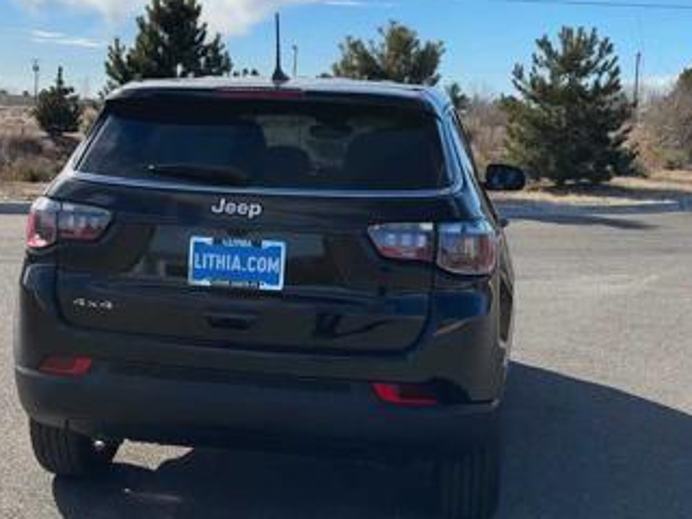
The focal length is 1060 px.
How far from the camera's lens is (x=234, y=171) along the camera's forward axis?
12.2ft

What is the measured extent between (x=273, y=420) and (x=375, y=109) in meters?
1.19

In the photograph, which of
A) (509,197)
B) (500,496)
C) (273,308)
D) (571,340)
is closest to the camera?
(273,308)

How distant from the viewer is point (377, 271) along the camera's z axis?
3529 mm

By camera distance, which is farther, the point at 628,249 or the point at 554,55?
the point at 554,55

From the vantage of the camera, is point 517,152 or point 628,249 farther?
point 517,152

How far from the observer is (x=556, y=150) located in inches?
901

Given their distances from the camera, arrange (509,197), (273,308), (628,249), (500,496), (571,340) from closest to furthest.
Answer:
(273,308)
(500,496)
(571,340)
(628,249)
(509,197)

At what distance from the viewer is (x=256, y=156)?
149 inches

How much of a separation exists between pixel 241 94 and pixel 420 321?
108 centimetres

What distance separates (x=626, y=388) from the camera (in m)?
6.66

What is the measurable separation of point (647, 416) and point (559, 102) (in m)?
17.5

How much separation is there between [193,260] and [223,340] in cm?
29

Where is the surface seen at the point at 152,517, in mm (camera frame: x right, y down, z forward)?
(-751, 1007, 4068)

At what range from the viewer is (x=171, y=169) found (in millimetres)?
3722

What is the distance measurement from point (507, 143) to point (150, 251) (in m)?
21.1

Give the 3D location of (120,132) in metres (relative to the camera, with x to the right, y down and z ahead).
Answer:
(-0.84, -0.47, 3.91)

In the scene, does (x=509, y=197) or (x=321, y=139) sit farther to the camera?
(x=509, y=197)

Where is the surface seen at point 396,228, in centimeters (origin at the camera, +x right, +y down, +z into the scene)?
(16, -10, 355)

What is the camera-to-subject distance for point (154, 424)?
3.62 m

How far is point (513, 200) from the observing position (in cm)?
2004

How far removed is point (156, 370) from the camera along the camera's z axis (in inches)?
142

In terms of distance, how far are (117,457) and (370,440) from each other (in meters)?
1.67
